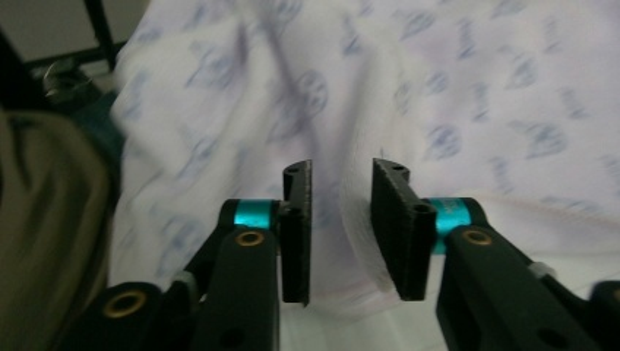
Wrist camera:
Between pixel (242, 46) and pixel (407, 152), the one lying at greater depth is pixel (242, 46).
Ranking pixel (492, 211) and pixel (206, 101) by depth, the farther comes out as pixel (206, 101).
The camera's distance to pixel (576, 259) comes out to 146 mm.
From the viewpoint of this photo, pixel (168, 179) is 164 mm away.
The vector from pixel (168, 179) to pixel (492, 211) has a length of 163 mm.
The camera's distance to pixel (619, 155) comes out to 167 mm.
